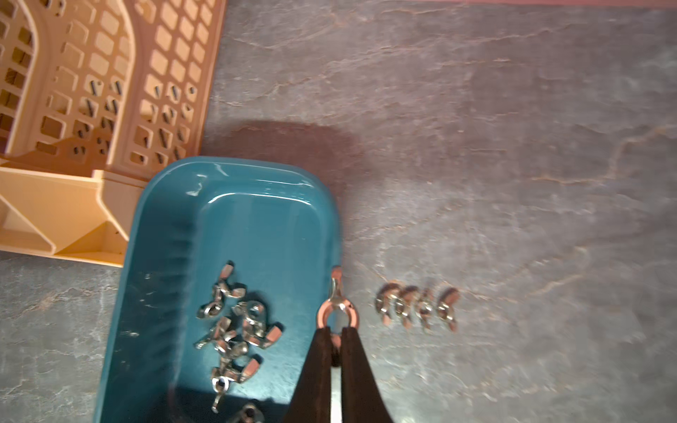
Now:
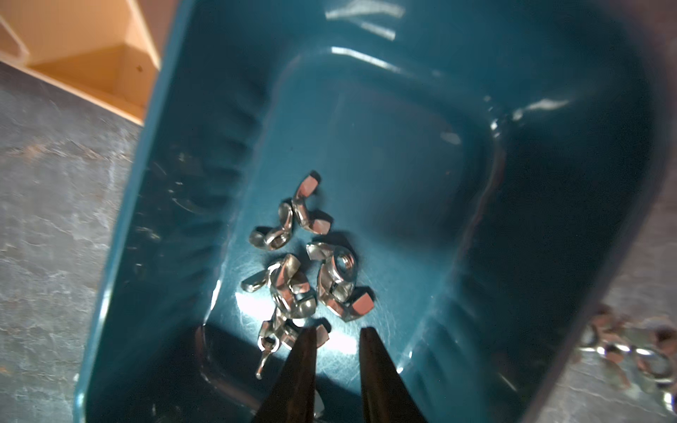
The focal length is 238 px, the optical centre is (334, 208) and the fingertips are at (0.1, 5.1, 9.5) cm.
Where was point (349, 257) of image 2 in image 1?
[258, 305]
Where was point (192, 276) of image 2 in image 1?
[161, 351]
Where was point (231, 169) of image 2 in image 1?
[178, 274]
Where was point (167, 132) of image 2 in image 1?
[136, 268]
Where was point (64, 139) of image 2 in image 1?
[67, 288]
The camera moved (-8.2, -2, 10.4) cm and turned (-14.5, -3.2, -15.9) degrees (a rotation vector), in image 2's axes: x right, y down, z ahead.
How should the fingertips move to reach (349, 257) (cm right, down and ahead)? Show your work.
Match in image 1: (258, 305)
Lens distortion: small
Corrected for the turn = (258, 305) rotated by (14.5, 3.2, 15.9) degrees = (262, 219)
Disparity in x = 262 - 349 = -87 px
Pixels from centre = 262 - 334 = -72 px
Depth = (focal length * move right - pixels from centre * move ahead) / disparity = (238 * (-8.2) - (-72) * 10.4) / (-87) = (-1951.6 - (-748.8)) / (-87) = -1202.8 / (-87) = 13.8 cm
Right of the camera = (x - centre x) * depth / focal length = (349 - 334) * 13.8 / 238 = 0.9 cm
Down from the camera = (y - centre y) * depth / focal length = (257 - 208) * 13.8 / 238 = 2.8 cm
Offset = (right, down, depth) - fingertips = (0.9, 2.8, 13.8) - (0.1, 5.1, 9.5) = (0.8, -2.3, 4.3) cm
Would closing now pinch that exact spot? no
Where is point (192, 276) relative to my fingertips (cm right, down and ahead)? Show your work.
Match in image 1: (161, 351)
Lens distortion: small, but non-square pixels can throw off triangulation
Depth by eye: about 13.9 cm
Right of the camera: about -8.3 cm
Down from the camera: about 3.7 cm
Offset = (right, down, depth) - fingertips = (-8.3, 3.7, 13.9) - (0.1, 5.1, 9.5) = (-8.4, -1.4, 4.4) cm
Would closing now pinch that exact spot? no
